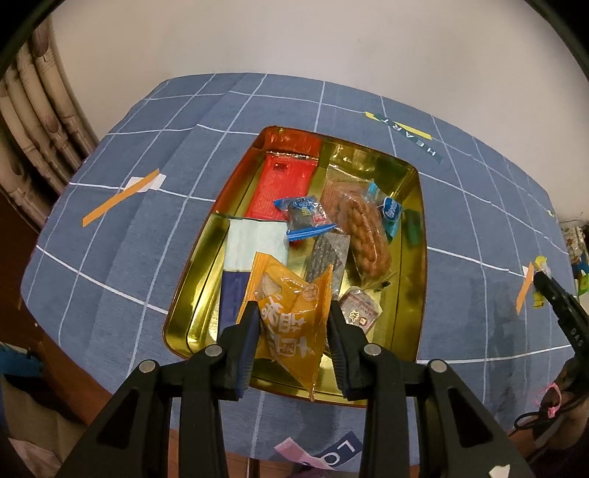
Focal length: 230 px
Next: the twisted pastry at x=364, y=235 or the red pack at x=279, y=183, which is closer to the camera? Answer in a sentence.
=> Of the twisted pastry at x=364, y=235 and the red pack at x=279, y=183, nearest the camera position is the twisted pastry.
Next: the surface at x=373, y=63 or the orange snack packet at x=290, y=324, which is closer to the camera? Answer in a sentence.
=> Of the surface at x=373, y=63 and the orange snack packet at x=290, y=324, nearest the camera position is the orange snack packet at x=290, y=324.
Next: the gold-lined toffee tin at x=191, y=294 or the pale blue box at x=254, y=239, which is closer to the camera? Answer in a sentence.
=> Of the gold-lined toffee tin at x=191, y=294 and the pale blue box at x=254, y=239, nearest the camera position is the gold-lined toffee tin.
Next: the surface at x=313, y=121 or the blue-wrapped candy at x=305, y=217, which is closer to the camera? Answer in a sentence.
=> Of the surface at x=313, y=121 and the blue-wrapped candy at x=305, y=217, nearest the camera position is the blue-wrapped candy at x=305, y=217.
